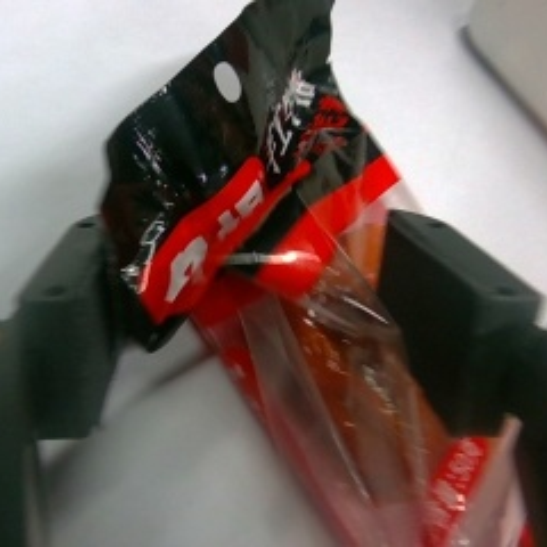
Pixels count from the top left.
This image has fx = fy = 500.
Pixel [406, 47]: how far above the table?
It's 0 inches up.
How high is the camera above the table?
It's 4 inches up.
